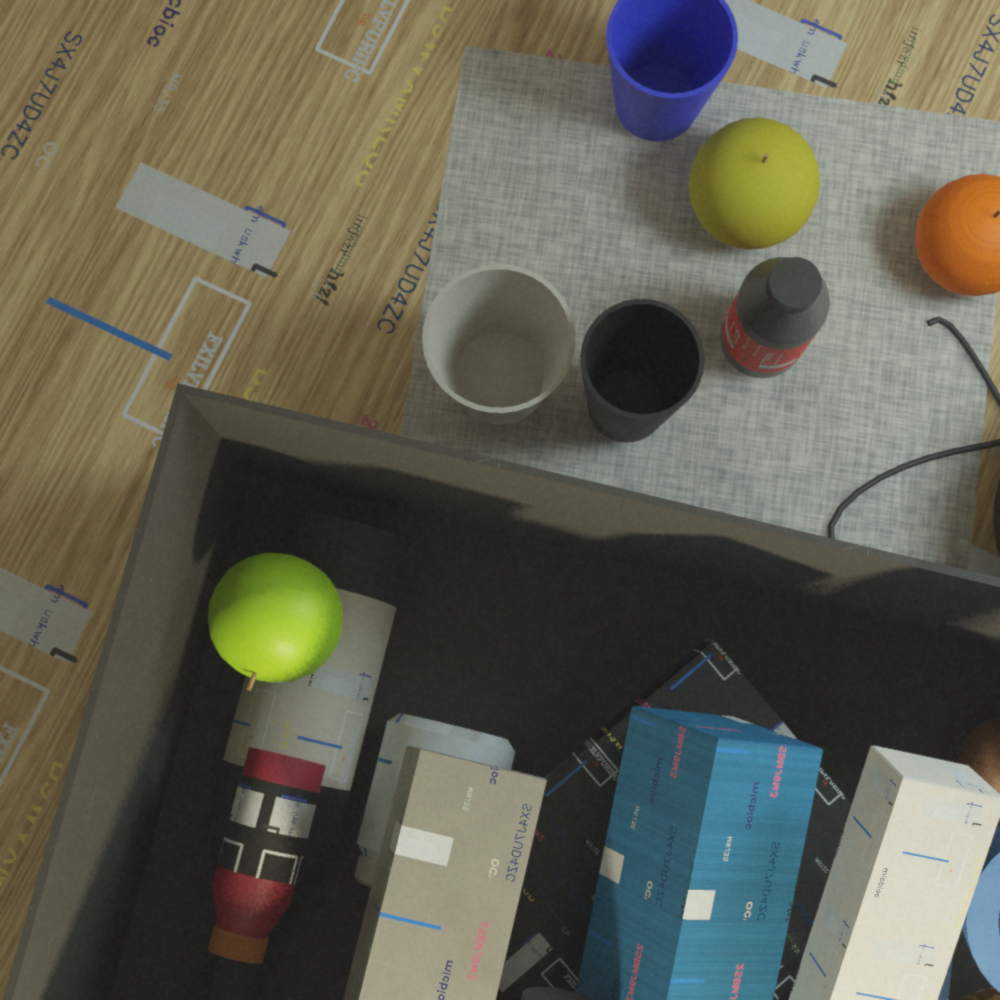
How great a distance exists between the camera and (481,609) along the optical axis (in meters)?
0.97

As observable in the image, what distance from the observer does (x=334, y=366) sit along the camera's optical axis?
3.281 ft

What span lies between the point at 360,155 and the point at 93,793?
45.8cm

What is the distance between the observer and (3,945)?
0.94 meters

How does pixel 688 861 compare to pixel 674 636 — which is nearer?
pixel 688 861

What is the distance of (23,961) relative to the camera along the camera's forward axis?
72.7 cm

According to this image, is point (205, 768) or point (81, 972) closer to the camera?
point (81, 972)

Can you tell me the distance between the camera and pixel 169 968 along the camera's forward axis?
935 mm

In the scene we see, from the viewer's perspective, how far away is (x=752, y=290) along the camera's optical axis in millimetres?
912

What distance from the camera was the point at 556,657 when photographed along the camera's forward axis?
966 millimetres

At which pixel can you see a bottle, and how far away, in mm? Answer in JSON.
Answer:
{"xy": [262, 851], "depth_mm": 830}

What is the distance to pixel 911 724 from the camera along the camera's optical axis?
95.9cm

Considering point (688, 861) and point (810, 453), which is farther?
point (810, 453)

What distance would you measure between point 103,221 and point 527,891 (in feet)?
1.66

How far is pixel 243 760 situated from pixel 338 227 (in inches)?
13.83

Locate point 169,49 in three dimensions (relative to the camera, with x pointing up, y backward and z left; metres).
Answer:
(0.298, -1.036, 0.219)

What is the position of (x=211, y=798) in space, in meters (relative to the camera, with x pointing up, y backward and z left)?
(-0.182, -0.952, 0.176)

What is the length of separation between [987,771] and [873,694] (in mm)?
85
